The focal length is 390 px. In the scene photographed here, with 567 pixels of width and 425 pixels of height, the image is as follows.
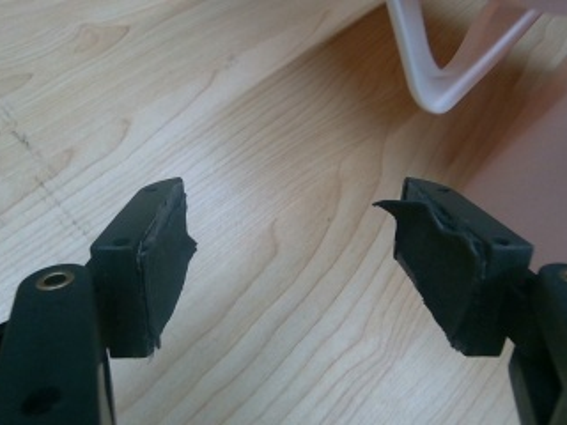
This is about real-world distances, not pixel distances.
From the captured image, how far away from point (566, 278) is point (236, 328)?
0.401 ft

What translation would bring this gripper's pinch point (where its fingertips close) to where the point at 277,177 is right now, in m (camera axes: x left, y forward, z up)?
(0.003, 0.098, 0.014)

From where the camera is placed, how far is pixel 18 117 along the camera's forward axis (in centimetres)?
19.0

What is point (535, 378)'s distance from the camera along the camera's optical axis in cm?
6.7

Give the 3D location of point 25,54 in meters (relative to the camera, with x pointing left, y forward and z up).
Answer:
(0.147, 0.211, 0.091)

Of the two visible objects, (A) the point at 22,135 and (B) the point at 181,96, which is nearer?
(A) the point at 22,135

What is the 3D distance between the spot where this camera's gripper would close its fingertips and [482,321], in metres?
0.056

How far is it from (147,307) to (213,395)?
0.089 metres

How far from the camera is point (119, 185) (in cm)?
18.4

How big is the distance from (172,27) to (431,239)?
22.8 centimetres

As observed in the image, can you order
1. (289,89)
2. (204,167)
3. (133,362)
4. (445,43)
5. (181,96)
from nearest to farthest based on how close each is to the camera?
(133,362) < (204,167) < (181,96) < (289,89) < (445,43)

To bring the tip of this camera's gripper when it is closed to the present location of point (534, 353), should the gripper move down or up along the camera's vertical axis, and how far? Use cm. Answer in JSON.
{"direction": "down", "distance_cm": 3.0}

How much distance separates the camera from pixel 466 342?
8.1 cm

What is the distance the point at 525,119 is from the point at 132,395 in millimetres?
296

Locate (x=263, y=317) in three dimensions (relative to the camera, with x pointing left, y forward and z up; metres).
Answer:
(0.009, 0.168, -0.046)

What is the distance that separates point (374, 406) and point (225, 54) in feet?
0.704

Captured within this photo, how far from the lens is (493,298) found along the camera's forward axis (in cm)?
7.8

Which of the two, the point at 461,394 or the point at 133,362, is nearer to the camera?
the point at 133,362

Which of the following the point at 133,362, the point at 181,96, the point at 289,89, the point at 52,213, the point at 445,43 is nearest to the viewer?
the point at 133,362

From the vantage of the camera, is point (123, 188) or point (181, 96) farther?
point (181, 96)

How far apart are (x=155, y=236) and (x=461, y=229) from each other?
0.066 meters

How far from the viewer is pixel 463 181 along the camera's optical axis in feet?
0.771

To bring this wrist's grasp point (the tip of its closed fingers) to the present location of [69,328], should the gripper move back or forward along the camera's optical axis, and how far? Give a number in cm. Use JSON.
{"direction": "back", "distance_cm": 4.9}

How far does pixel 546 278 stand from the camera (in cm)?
7.1

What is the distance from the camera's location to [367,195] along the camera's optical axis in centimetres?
21.3

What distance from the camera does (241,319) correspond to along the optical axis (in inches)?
6.52

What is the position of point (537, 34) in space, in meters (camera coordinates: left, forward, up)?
(-0.217, 0.337, 0.153)
